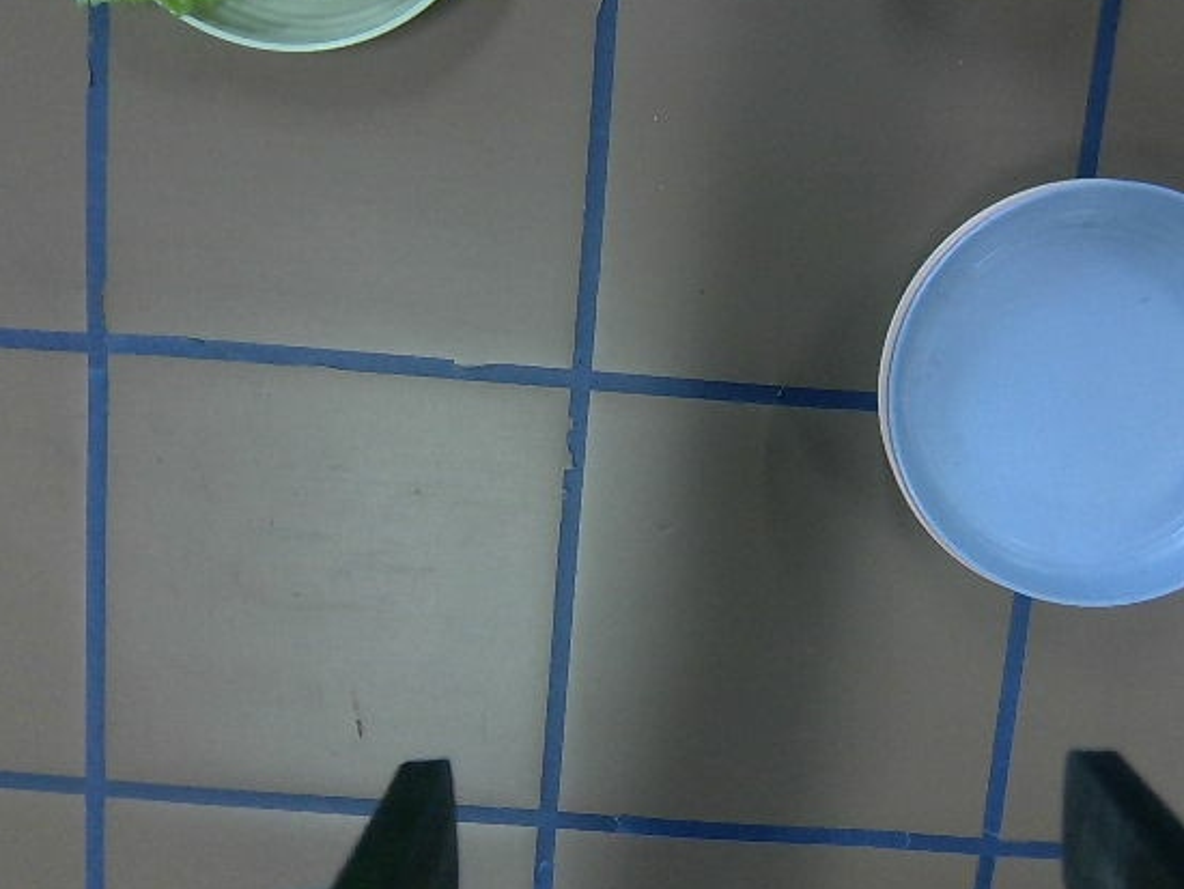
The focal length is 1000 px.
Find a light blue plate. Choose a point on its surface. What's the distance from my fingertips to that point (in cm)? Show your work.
Where the fingertips would meet: at (752, 777), depth ≈ 16.0 cm
Light blue plate: at (1096, 371), depth ≈ 50.8 cm
Forward = object depth − fingertip depth = 50.8 − 16.0 = 34.8 cm
Right of the fingertips ≈ 20.2 cm
Down from the fingertips ≈ -8.2 cm
Straight-line distance = √(forward² + right² + down²) = √(34.8² + 20.2² + (-8.2)²) = 41.1 cm
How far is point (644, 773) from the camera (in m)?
0.538
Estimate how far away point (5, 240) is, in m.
0.491
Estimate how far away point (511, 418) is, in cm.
50.7
